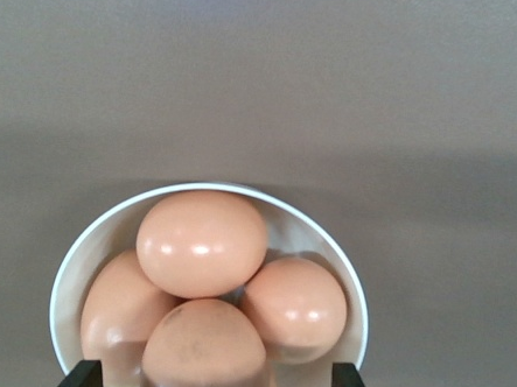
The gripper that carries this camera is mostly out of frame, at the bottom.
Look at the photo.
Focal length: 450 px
how far ahead of the gripper tips is the bowl at (78, 269) along its axis
Answer in cm. -> 1.6 cm
What would it take, sideways and vertically, for the arm to point at the bowl at (78, 269) in cm? -> left: 5.6 cm, up: 3.6 cm
